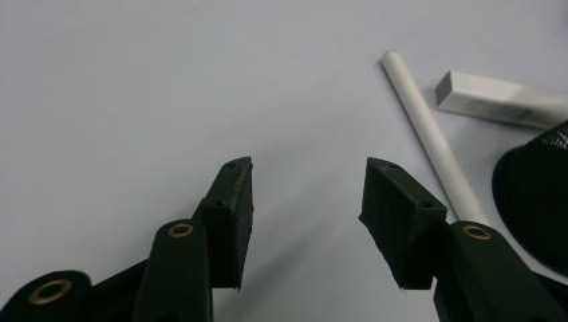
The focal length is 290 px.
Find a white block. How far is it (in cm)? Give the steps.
Pixel: (494, 101)
Edges: (498, 120), (505, 81)
Apparent size = √((505 - 498)² + (120 - 81)²) = 40 px
Actual size ≈ 2.5 cm
Depth = focal length · actual size / apparent size = 290 · 2.5 / 40 = 18.1 cm
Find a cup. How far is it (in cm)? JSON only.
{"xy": [535, 201], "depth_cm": 15.5}
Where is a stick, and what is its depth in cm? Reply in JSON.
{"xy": [429, 126], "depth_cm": 17.6}
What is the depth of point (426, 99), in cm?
20.0
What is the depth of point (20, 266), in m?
0.13
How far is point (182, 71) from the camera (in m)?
0.19
